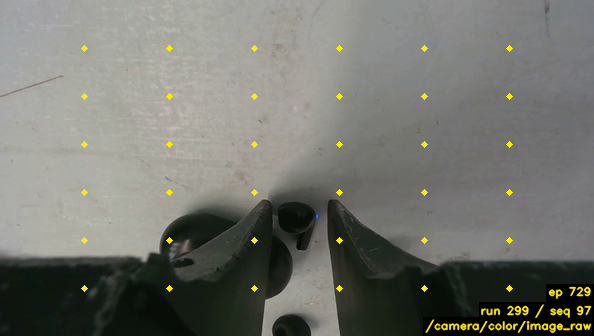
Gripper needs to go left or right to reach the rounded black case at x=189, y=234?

Left

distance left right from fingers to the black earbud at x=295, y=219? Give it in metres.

0.001 metres to the left

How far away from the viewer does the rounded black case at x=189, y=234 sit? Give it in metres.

0.139 metres

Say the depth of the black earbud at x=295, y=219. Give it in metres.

0.146 metres

